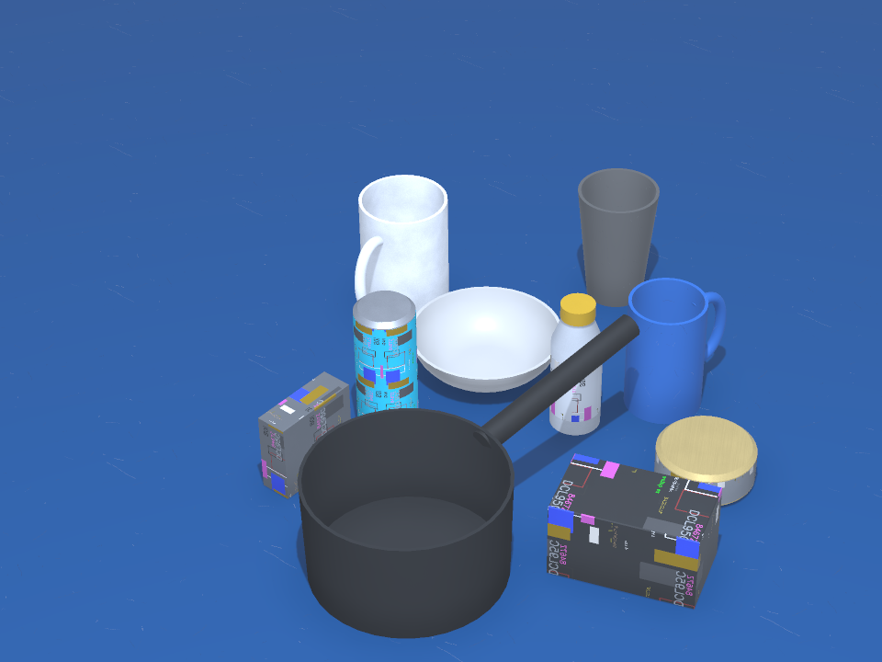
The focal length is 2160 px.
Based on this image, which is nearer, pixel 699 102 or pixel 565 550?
pixel 565 550

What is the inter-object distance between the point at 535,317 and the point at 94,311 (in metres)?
0.416

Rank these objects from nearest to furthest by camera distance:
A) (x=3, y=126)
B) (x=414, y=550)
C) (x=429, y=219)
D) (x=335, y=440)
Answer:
(x=414, y=550) → (x=335, y=440) → (x=429, y=219) → (x=3, y=126)

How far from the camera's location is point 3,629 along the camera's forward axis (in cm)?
169.8

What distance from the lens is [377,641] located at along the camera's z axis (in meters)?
1.682

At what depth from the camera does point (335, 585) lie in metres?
1.676

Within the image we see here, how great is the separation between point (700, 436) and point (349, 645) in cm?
35.7

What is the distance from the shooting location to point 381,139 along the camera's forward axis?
2.264 meters

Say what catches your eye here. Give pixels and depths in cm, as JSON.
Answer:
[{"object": "box", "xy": [299, 428], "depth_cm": 178.7}, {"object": "mug", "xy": [669, 348], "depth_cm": 183.7}]

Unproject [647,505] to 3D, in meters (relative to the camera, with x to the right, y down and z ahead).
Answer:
(0.162, 0.137, 1.696)

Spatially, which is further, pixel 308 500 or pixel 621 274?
pixel 621 274

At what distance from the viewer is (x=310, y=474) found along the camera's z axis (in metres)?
1.726

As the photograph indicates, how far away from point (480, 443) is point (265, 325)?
34.2 centimetres

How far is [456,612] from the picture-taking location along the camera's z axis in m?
1.679

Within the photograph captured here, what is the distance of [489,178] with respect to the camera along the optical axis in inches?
86.67

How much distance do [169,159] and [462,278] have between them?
1.216ft

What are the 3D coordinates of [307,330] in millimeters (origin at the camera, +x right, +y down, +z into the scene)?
(-124, 0, 2002)

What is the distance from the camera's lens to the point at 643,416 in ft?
6.199
